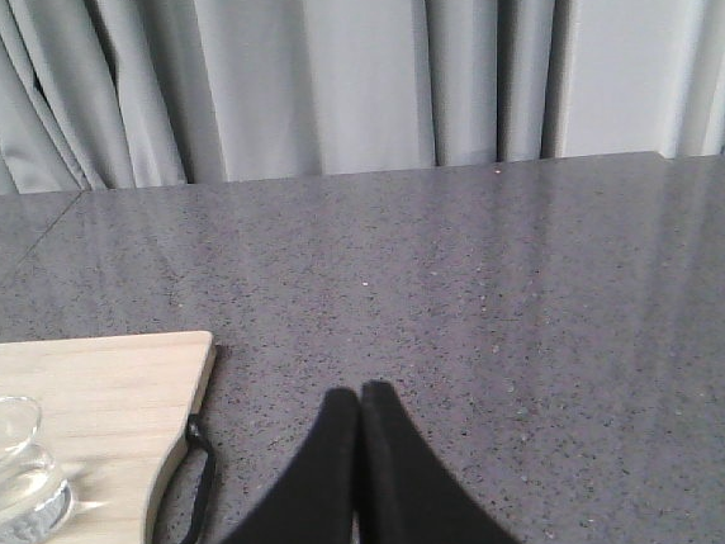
camera distance difference point (153, 266) vs point (53, 392) ... 16.6cm
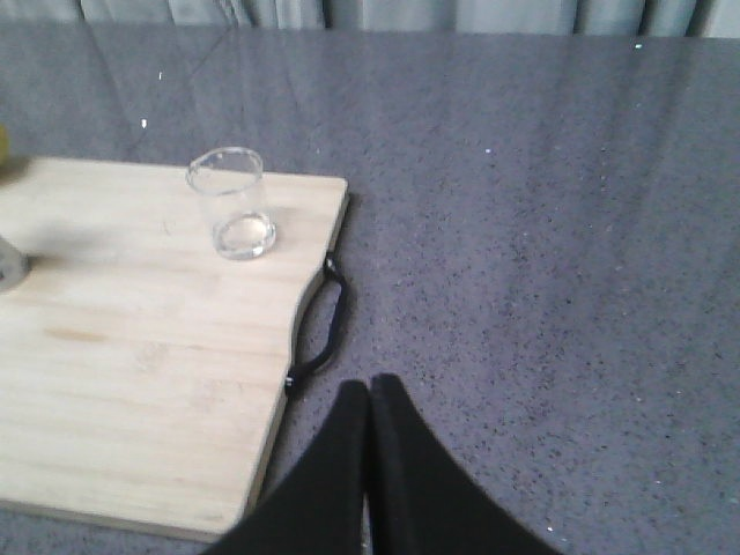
camera distance difference point (221, 271) vs point (454, 485) ... 31.1cm
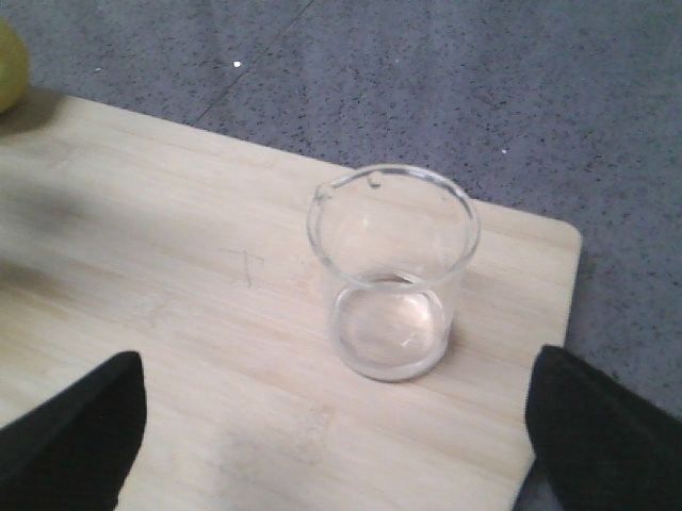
camera distance difference point (630, 27) vs point (15, 444) ... 29.8cm
